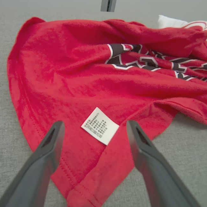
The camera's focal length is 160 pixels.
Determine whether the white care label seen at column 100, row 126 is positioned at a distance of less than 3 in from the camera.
No.
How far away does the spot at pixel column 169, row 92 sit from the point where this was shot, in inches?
It's roughly 7.5 in from the lens.
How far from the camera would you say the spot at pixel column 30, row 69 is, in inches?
The camera is 7.0 in from the spot at pixel column 30, row 69.
